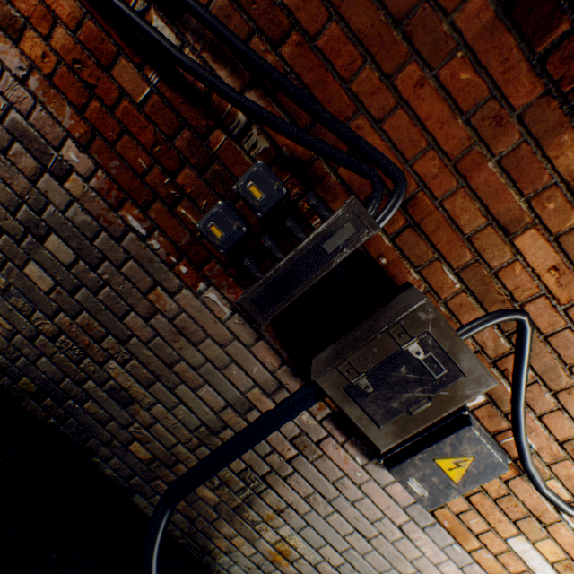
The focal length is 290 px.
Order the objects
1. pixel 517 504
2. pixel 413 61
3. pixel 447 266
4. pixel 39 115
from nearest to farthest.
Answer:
pixel 413 61 → pixel 447 266 → pixel 39 115 → pixel 517 504

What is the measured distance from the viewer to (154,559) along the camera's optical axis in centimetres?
136

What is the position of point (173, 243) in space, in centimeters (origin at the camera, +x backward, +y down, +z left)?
(-118, -18, 47)

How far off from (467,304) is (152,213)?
4.14ft

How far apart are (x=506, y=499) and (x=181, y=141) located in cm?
205

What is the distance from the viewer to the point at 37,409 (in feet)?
5.00

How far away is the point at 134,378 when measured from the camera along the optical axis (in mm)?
1396

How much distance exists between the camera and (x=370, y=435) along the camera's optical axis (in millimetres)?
1021

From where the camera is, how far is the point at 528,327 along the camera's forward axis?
0.98 m

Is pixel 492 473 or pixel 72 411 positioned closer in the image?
pixel 492 473

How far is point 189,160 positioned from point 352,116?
1.96 feet

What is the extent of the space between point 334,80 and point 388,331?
81 cm

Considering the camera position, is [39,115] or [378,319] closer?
[378,319]

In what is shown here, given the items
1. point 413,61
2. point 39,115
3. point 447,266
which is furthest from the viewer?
point 39,115

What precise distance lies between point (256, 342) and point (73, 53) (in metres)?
1.26

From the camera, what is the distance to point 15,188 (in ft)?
3.94

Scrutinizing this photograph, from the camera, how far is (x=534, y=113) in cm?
79

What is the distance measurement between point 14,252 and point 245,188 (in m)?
1.15

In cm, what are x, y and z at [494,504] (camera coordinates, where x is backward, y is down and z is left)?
(-132, 100, -95)

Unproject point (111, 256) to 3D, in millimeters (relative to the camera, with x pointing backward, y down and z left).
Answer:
(-1230, -133, 752)

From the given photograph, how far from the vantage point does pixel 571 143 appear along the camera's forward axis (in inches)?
31.3

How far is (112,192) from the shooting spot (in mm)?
1151

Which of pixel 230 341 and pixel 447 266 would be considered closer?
pixel 447 266
